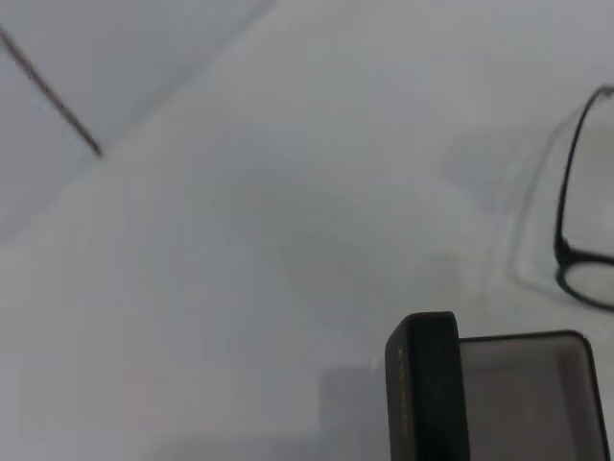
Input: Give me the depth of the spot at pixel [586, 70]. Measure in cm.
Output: 37.9 cm
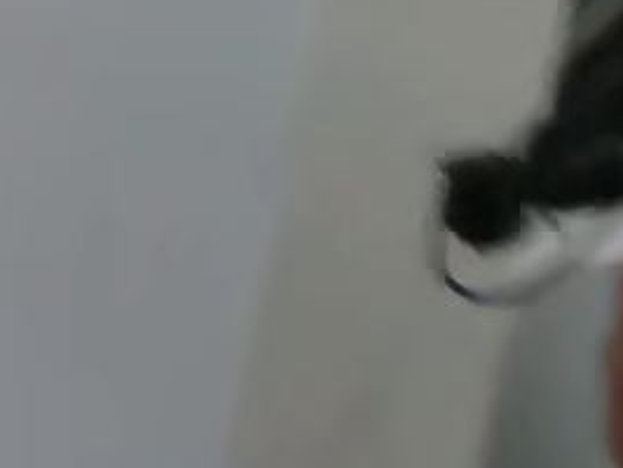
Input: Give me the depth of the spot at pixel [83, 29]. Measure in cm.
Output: 77.7 cm
